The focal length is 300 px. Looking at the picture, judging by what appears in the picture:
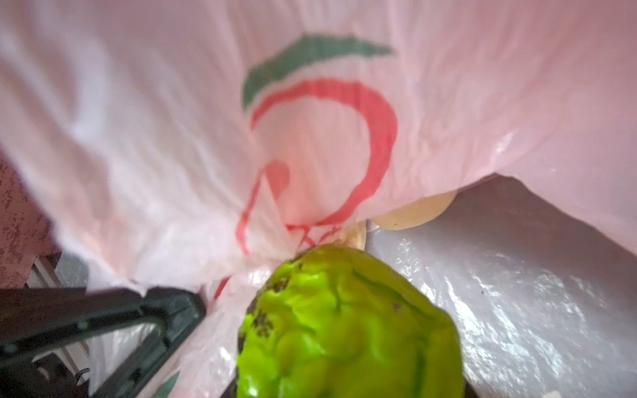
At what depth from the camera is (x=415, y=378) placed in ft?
0.217

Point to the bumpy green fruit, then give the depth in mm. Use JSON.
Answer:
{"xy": [348, 361], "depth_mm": 67}

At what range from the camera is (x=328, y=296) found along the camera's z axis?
0.244ft

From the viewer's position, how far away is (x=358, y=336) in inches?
2.71

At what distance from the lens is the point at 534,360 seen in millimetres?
161

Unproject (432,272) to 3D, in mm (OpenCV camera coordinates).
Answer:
(78, 47, 195)

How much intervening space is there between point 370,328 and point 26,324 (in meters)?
0.097

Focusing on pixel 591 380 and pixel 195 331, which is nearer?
pixel 195 331

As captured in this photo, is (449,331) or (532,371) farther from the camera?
(532,371)

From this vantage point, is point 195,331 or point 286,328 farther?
point 195,331

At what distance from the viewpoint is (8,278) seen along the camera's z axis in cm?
43.6

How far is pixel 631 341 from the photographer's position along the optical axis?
0.142 metres

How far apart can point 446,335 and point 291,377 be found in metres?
0.040

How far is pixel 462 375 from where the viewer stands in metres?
0.071

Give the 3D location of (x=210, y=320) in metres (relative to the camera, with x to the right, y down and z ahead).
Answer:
(-0.043, 0.046, 0.121)

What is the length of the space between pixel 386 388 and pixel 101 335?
0.101 metres

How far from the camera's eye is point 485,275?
0.590 feet
